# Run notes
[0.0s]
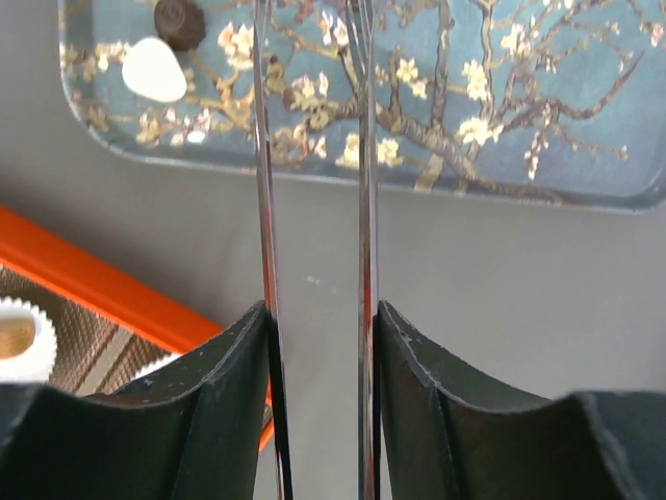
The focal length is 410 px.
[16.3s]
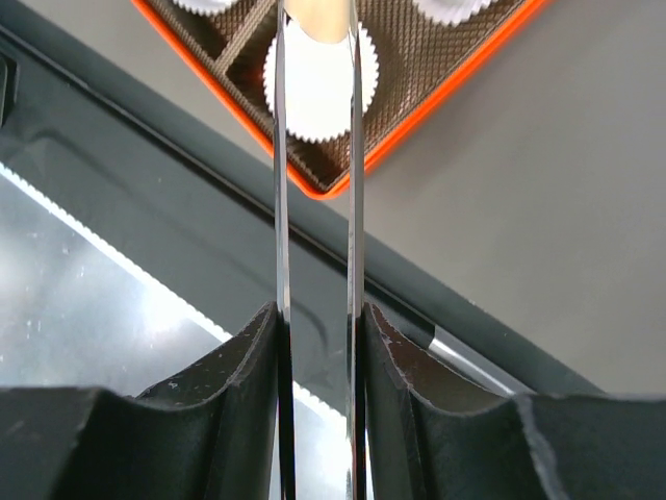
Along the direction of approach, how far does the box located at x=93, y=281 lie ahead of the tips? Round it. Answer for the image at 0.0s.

6cm.

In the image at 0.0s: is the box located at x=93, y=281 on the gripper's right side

No.

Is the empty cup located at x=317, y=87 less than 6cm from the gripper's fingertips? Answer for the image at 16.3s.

No.

